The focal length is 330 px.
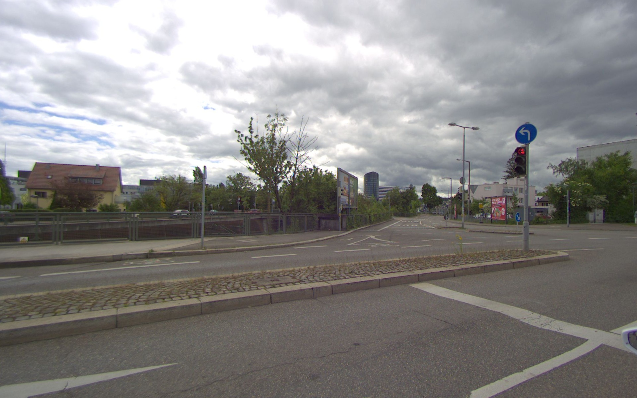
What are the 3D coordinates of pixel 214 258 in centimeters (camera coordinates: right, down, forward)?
(-305, 159, 940)

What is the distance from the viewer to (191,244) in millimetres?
11654

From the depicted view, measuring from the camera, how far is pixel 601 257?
944 cm

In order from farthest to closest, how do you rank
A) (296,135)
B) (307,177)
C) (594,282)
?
1. (307,177)
2. (296,135)
3. (594,282)

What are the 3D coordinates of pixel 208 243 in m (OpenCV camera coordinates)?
(-4.12, 1.49, 11.99)

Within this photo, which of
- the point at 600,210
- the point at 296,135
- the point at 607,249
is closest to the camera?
the point at 607,249

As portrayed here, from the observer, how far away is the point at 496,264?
25.9 feet

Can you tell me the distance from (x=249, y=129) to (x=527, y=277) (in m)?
14.6

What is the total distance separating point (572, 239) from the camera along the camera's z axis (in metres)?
14.5

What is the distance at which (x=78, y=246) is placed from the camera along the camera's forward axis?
35.5 ft

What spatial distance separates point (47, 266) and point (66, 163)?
72.0 metres

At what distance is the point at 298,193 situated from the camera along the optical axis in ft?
68.0

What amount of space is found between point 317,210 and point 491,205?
91.2ft

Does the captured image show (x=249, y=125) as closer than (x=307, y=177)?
Yes

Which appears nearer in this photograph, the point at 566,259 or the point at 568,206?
the point at 566,259

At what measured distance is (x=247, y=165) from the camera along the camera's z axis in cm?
2016

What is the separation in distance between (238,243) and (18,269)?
609 cm

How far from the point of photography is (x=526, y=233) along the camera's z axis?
17675mm

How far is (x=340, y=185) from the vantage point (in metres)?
25.4

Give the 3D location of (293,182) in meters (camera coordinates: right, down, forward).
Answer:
(-1.78, -1.19, 21.03)

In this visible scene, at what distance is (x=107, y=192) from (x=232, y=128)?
196 feet

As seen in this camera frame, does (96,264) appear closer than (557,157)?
Yes

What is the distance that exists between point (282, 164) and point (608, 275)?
14.1 meters
